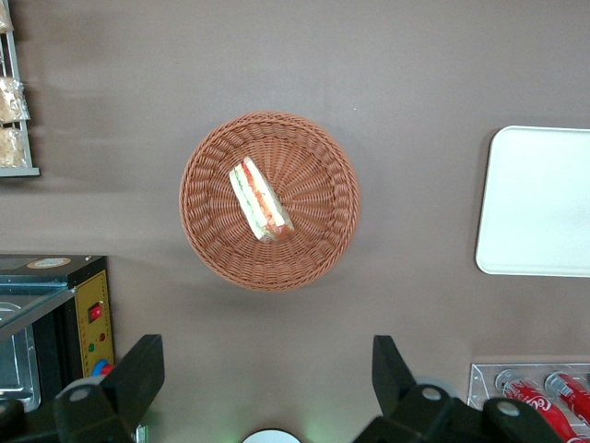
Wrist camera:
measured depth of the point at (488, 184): 63.0 cm.
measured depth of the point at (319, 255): 62.0 cm.
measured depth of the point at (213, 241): 62.4 cm.
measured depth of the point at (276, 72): 59.5 cm.
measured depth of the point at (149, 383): 13.4 cm.
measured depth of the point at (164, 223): 64.0 cm.
